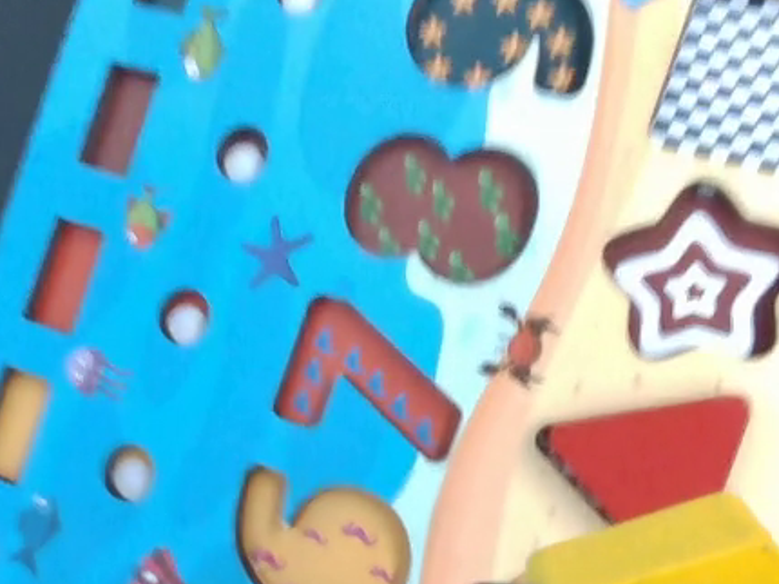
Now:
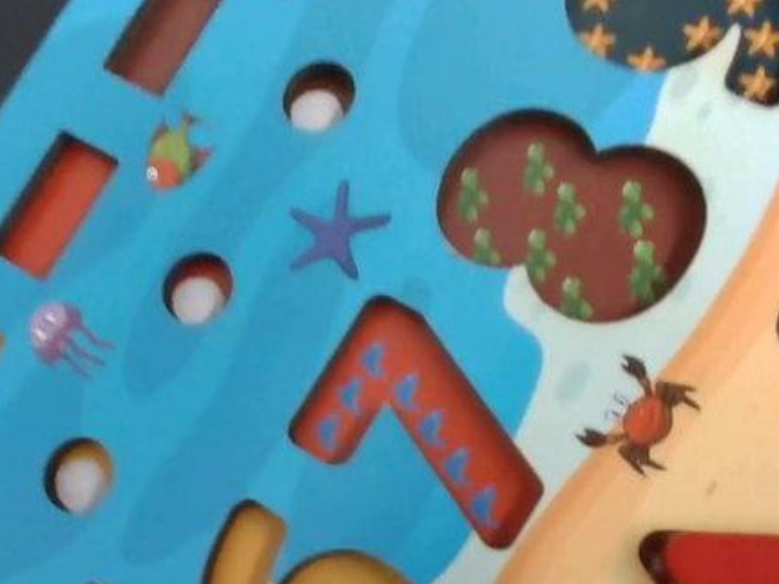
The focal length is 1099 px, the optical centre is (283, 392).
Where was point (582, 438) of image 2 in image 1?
[481, 370]
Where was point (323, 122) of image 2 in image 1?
[250, 172]
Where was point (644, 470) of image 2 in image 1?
[528, 384]
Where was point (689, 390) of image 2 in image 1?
[548, 322]
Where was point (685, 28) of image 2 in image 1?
[502, 44]
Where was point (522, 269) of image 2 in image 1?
[417, 254]
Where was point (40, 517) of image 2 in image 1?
[108, 509]
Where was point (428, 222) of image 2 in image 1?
[341, 233]
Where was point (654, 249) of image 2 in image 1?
[509, 218]
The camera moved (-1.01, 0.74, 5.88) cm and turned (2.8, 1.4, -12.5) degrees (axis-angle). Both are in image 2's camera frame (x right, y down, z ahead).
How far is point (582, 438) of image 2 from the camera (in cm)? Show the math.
Same point in image 1: (481, 370)
Lens distortion: small
Without the rotation = (481, 370) rotated by (-2.8, -1.4, 12.5) degrees = (448, 464)
Parallax in x = 448 - 582 = -134 px
Pixels from centre = 448 - 283 = 165 px
Depth = (focal length * move right - pixels from centre * move ahead) / parallax = (1099 * (-1.01) - 165 * 5.88) / (-134) = (-1109.99 - 970.2) / (-134) = -2080.19 / (-134) = 15.5 cm
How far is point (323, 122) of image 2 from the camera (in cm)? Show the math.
Same point in image 1: (250, 172)
Lens distortion: small
Without the rotation = (250, 172) rotated by (-2.8, -1.4, 12.5) degrees = (266, 222)
Parallax in y = 222 - 122 = 100 px
Pixels from centre = 222 - 392 = -170 px
Depth = (focal length * move down - pixels from centre * move ahead) / parallax = (1099 * 0.74 - (-170) * 5.88) / 100 = (813.26 - (-999.6)) / 100 = 1812.86 / 100 = 18.1 cm
